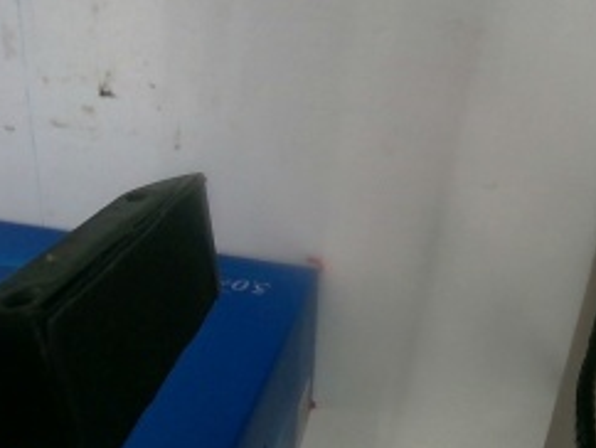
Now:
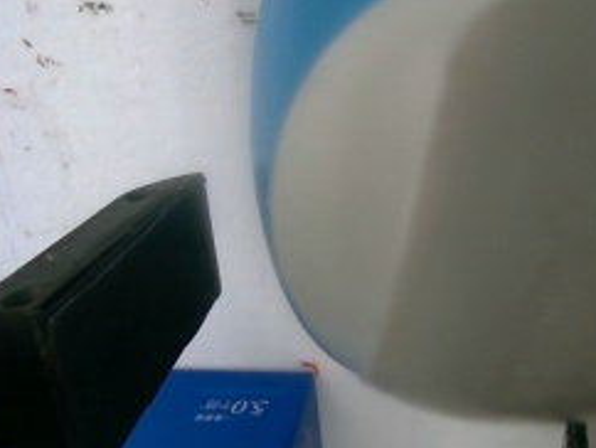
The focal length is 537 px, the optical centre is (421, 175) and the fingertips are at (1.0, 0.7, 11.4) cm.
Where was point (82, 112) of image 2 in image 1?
out of view
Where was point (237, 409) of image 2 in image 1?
[238, 287]
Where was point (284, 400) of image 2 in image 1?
[286, 286]
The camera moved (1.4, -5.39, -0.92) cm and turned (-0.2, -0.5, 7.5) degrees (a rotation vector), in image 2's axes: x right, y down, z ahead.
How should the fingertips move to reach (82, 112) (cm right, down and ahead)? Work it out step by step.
Match in image 1: out of view, so can't triangulate
Depth by eye ≈ 25.3 cm
Right of the camera ≈ -16.2 cm
Down from the camera ≈ -3.0 cm
Offset = (right, down, depth) − fingertips = (-16.2, -3.0, 25.3) − (1.0, 0.7, 11.4) = (-17.2, -3.7, 13.9) cm
Is that point where the fingertips would close? no
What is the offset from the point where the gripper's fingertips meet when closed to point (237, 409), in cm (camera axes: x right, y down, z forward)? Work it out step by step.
Match in image 1: (238, 287)
Lens distortion: small
With the camera's turn undone = (238, 287) rotated by (0.2, 0.5, -7.5) degrees = (259, 307)
Parallax in y = 307 − 409 = -102 px
Pixels from centre = 307 − 175 = 132 px
Depth = (focal length × move down − pixels from centre × move ahead) ÷ parallax = (537 × (-5.39) − 132 × (-0.92)) ÷ (-102) = (-2894.43 − (-121.44)) ÷ (-102) = -2772.99 ÷ (-102) = 27.2 cm
Right of the camera ≈ -9.4 cm
Down from the camera ≈ 12.0 cm
Offset = (right, down, depth) − fingertips = (-9.4, 12.0, 27.2) − (1.0, 0.7, 11.4) = (-10.4, 11.3, 15.8) cm
Is that point where the fingertips would close? no
